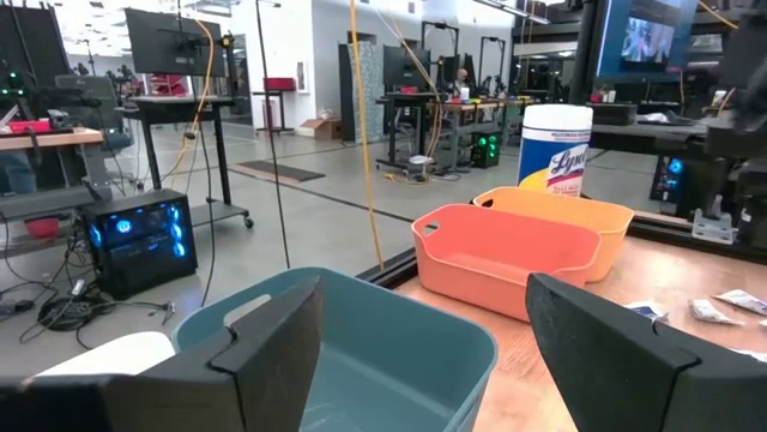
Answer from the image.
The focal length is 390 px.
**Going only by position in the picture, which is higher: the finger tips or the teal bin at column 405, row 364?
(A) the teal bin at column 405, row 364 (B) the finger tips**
B

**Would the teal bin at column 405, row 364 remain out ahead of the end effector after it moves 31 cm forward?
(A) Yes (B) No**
B

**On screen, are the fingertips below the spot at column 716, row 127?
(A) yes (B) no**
A

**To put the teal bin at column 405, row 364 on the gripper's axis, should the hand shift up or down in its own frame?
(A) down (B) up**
A

